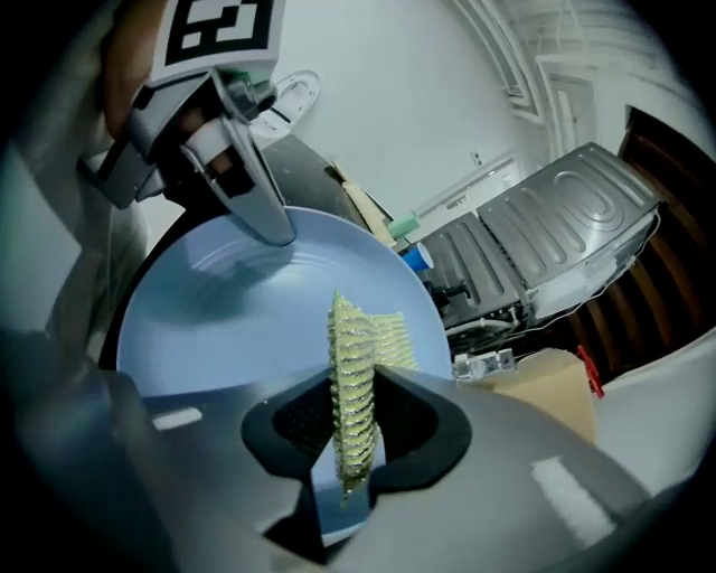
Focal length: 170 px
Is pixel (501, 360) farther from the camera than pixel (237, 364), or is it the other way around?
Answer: My answer is pixel (501, 360).
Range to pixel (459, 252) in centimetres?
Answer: Depth: 69.1 cm.
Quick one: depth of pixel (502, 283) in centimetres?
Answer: It's 51.1 cm away.
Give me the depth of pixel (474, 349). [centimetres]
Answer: It's roughly 77.2 cm from the lens.
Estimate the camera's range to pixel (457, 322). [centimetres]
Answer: Close to 58.6 cm.
